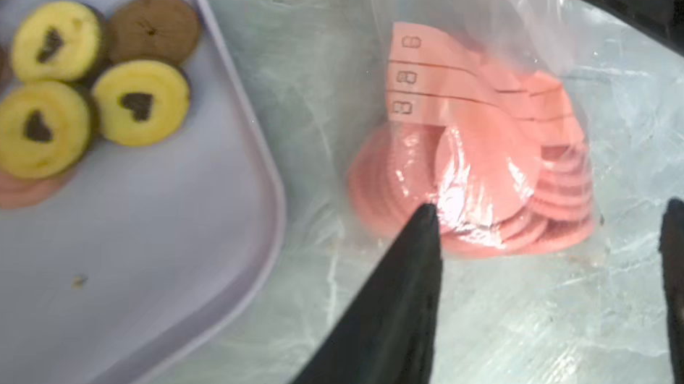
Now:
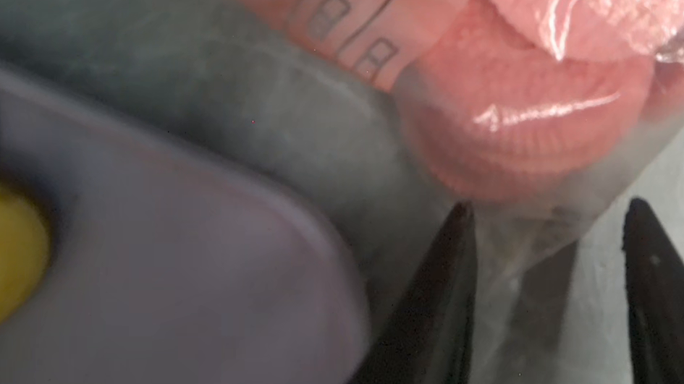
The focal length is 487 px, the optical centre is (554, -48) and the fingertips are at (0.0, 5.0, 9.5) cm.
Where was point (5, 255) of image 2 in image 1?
[165, 117]
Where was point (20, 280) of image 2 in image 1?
[161, 131]
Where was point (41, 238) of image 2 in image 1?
[181, 117]
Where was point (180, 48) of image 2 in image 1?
[280, 80]
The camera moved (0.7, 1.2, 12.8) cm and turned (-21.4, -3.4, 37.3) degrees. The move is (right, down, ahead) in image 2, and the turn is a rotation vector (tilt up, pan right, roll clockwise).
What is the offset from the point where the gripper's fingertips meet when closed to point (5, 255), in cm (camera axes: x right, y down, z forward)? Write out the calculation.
Match in image 1: (165, 117)
Lens distortion: small
Without the rotation = (165, 117) rotated by (21.4, 3.4, -37.3) degrees = (349, 99)
Disparity in x = 349 - 5 = 344 px
Pixels from centre = 349 - 554 = -205 px
Depth = (focal length * move right - pixels from centre * move ahead) / disparity = (487 * 0.7 - (-205) * 12.8) / 344 = (340.9 - (-2624)) / 344 = 2964.9 / 344 = 8.6 cm
Right of the camera: about -9.7 cm
Down from the camera: about 5.0 cm
From the fingertips = (right, down, depth) - fingertips = (-9.7, 5.0, 8.6) - (0.0, 5.0, 9.5) = (-9.7, 0.0, -0.9) cm
Is that point where the fingertips would close? no
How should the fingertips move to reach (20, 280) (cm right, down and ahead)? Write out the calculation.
Match in image 1: (161, 131)
Lens distortion: small
Without the rotation = (161, 131) rotated by (21.4, 3.4, -37.3) degrees = (356, 108)
Disparity in x = 356 - 20 = 336 px
Pixels from centre = 356 - 554 = -198 px
Depth = (focal length * move right - pixels from centre * move ahead) / disparity = (487 * 0.7 - (-198) * 12.8) / 336 = (340.9 - (-2534.4)) / 336 = 2875.3 / 336 = 8.6 cm
Right of the camera: about -9.5 cm
Down from the camera: about 5.4 cm
From the fingertips = (right, down, depth) - fingertips = (-9.5, 5.4, 8.6) - (0.0, 5.0, 9.5) = (-9.5, 0.4, -0.9) cm
Is that point where the fingertips would close? no
